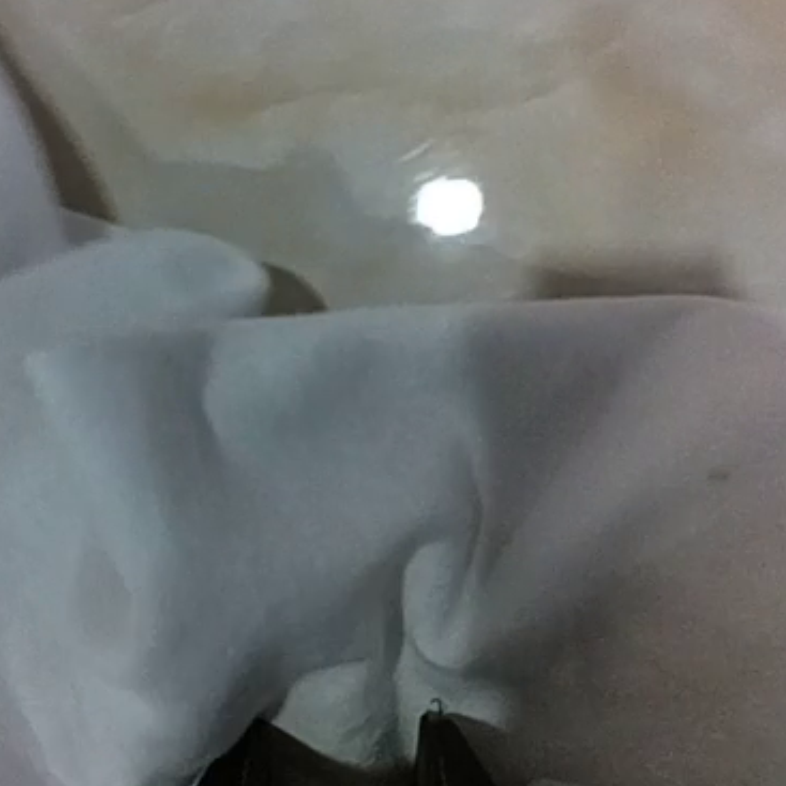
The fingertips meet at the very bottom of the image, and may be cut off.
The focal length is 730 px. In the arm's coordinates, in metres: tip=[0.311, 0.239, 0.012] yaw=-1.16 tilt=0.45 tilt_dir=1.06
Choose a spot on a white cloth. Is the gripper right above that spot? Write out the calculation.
White cloth: pixel (80, 519)
Where the gripper would land: (342, 755)
Error right in the picture ≈ -0.038 m
Error up in the picture ≈ 0.032 m
Picture right, in the arm's axes = (cos(yaw), sin(yaw)) = (cos(-1.16), sin(-1.16)) = (0.399, -0.917)
Picture up, in the arm's axes = (-sin(yaw), cos(yaw)) = (0.917, 0.399)
Move = error right · picture right + error up · picture up = -0.038 · (0.399, -0.917) + 0.032 · (0.917, 0.399) = (0.014, 0.048) m
New position = tip + move = (0.311, 0.239) + (0.014, 0.048) = (0.325, 0.287) m
Length of the move = √(0.014² + 0.048²) = 0.050 m
Lined up (within 0.02 m)? 0.050 ≥ 0.02, so no
